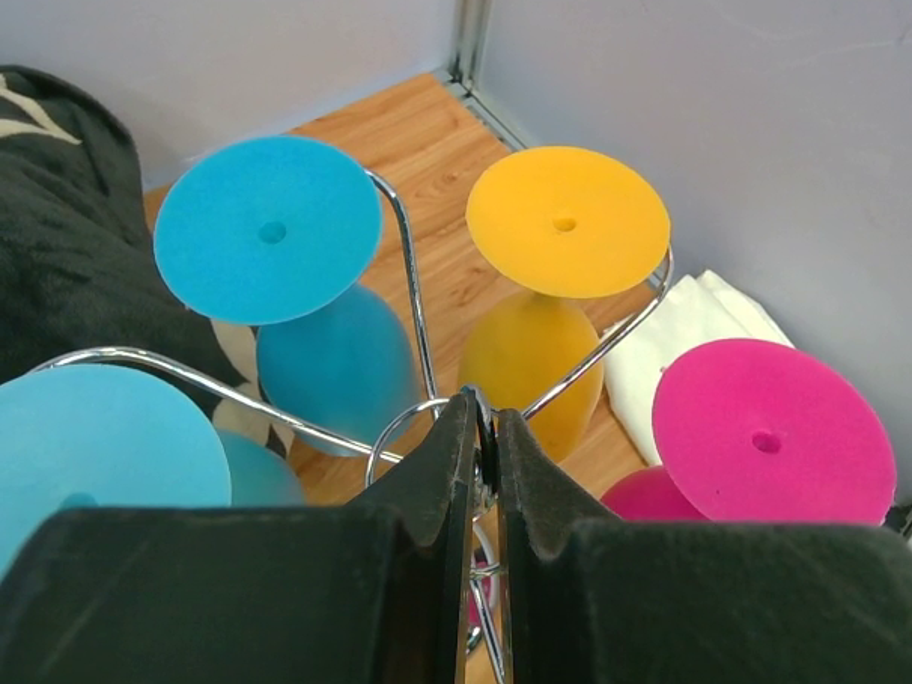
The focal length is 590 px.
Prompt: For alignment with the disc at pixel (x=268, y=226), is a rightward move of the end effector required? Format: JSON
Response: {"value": false}

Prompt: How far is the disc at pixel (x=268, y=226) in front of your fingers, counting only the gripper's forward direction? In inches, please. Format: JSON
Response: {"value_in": 2.8}

